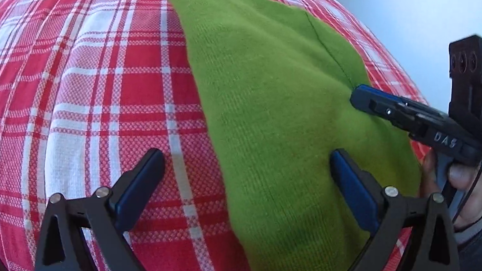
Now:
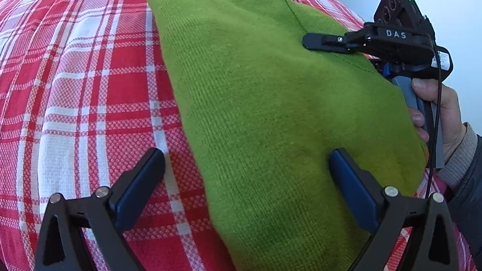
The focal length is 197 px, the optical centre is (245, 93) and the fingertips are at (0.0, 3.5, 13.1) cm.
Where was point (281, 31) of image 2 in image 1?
[300, 42]
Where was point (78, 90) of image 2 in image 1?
[89, 87]
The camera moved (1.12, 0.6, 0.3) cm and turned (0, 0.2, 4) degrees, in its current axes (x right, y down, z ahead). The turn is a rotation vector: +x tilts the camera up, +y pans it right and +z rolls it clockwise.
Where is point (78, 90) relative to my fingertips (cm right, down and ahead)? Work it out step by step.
Same point in image 1: (89, 87)
Lens distortion: too large to triangulate
Depth ≈ 11.2 cm
Right of the camera ≈ -13.0 cm
Down from the camera ≈ -0.2 cm
From the fingertips = (right, down, depth) - fingertips = (-13.0, -0.2, 11.2) - (0.0, 3.5, 13.1) = (-13.0, -3.7, -1.9) cm
Is that point where the fingertips would close? no
